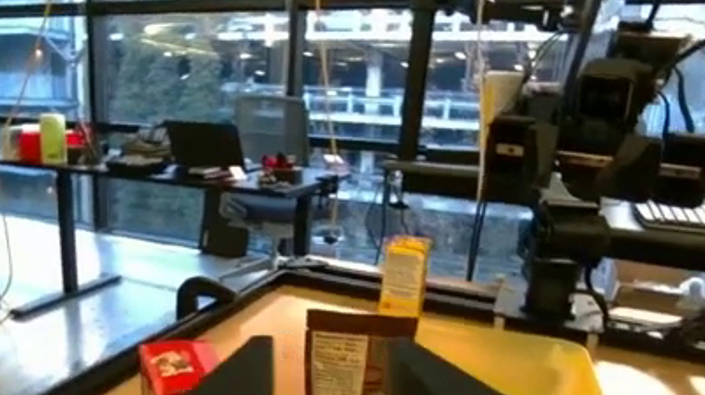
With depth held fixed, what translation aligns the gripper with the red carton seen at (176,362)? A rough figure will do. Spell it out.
left by six centimetres, down by ten centimetres

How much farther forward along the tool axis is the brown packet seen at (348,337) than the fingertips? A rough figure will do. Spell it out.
twenty-seven centimetres

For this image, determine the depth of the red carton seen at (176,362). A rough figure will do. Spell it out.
thirty-two centimetres

